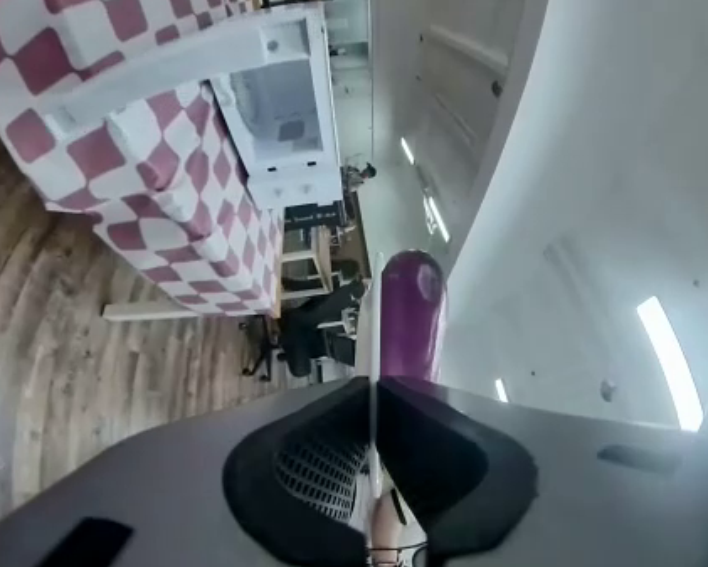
**Can you tell me which is farther away, the spot at (577, 216) or the spot at (202, 244)?
A. the spot at (202, 244)
B. the spot at (577, 216)**
B

**depth from camera for the spot at (579, 217)
A. 1.01m
B. 2.22m
C. 0.46m**
B

**How much distance separates the camera from the spot at (170, 222)?
A. 0.84m
B. 0.41m
C. 0.20m
D. 0.10m**
B

**What's the distance from my viewpoint to the spot at (535, 147)?
A. 0.74m
B. 2.98m
C. 0.37m
D. 1.48m**
D

**What is the distance between the spot at (202, 244) and the spot at (152, 233), measured point to point?
A. 0.06m
B. 0.10m
C. 0.04m**
B

**Does the spot at (152, 233) lie beyond 0.2m of the camera?
A. No
B. Yes**
B

**What depth does the camera see the spot at (221, 364) at?
A. 3.22m
B. 1.72m**
B

